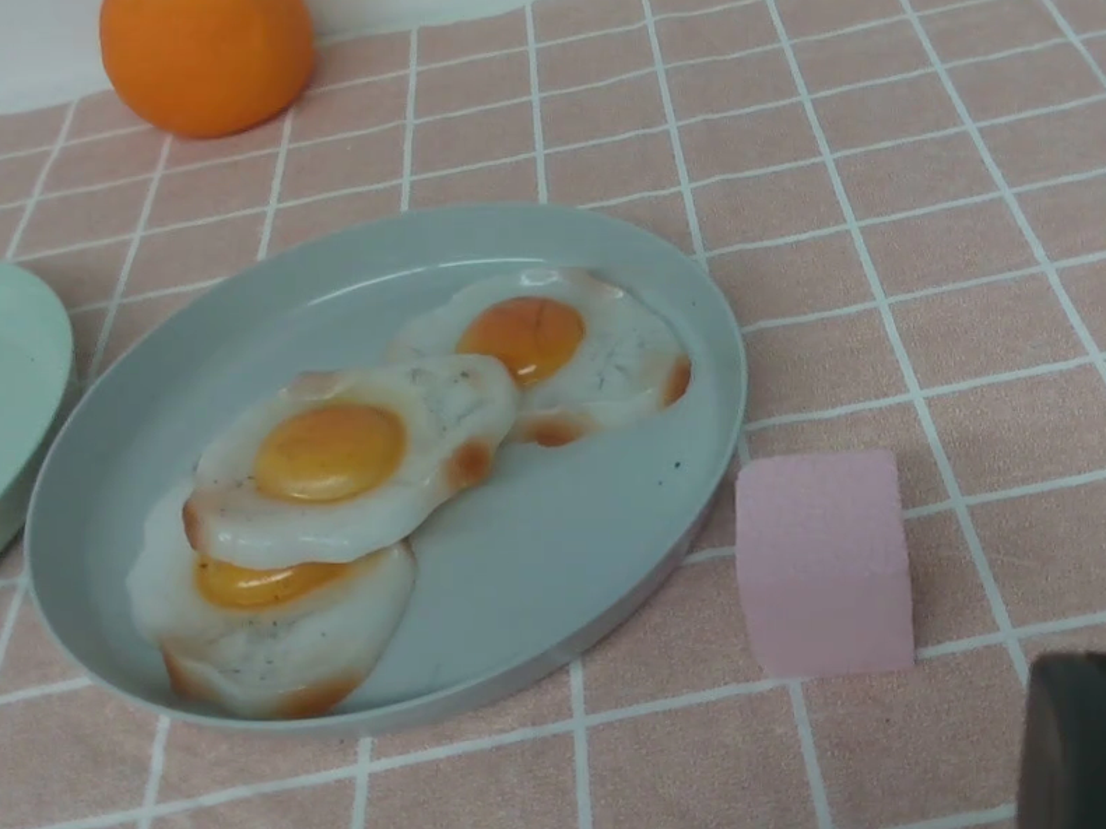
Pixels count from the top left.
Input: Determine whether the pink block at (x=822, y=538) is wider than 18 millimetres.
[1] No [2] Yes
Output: 2
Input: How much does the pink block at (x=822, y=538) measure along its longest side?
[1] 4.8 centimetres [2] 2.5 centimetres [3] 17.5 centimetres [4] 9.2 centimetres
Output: 1
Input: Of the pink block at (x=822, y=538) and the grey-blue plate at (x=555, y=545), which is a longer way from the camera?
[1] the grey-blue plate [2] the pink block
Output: 1
